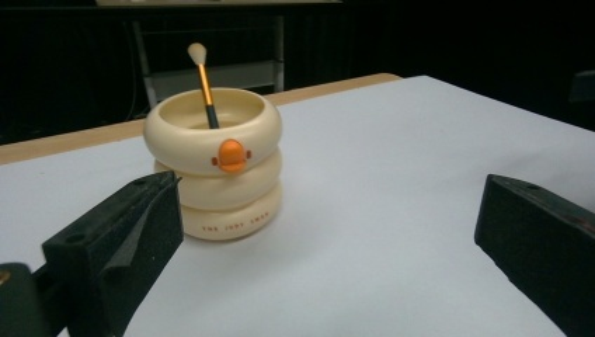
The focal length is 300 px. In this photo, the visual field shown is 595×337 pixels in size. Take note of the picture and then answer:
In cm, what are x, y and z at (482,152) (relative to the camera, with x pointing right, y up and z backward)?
(23.9, 2.1, -38.9)

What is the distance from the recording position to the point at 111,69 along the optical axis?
60.58 inches

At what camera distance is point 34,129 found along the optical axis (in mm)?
1452

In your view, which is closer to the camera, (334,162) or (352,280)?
(352,280)

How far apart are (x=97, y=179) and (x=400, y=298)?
0.999 feet

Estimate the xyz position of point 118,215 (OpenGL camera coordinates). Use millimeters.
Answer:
(-38, -10, -65)

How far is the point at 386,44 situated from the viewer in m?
1.465

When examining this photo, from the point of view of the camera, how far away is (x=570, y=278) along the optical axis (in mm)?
65

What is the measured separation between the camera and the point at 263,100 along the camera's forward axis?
0.239 metres

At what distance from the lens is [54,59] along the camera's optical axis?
1286mm

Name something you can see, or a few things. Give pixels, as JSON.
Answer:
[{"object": "brush", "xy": [205, 83]}]

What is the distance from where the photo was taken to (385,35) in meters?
1.446

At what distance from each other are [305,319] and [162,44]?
166.1 centimetres

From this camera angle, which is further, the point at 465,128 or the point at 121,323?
the point at 465,128

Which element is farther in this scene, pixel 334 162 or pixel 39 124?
pixel 39 124

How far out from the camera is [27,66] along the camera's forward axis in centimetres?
130.4

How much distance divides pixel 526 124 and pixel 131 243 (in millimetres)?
570

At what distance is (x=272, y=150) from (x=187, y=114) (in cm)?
8.1
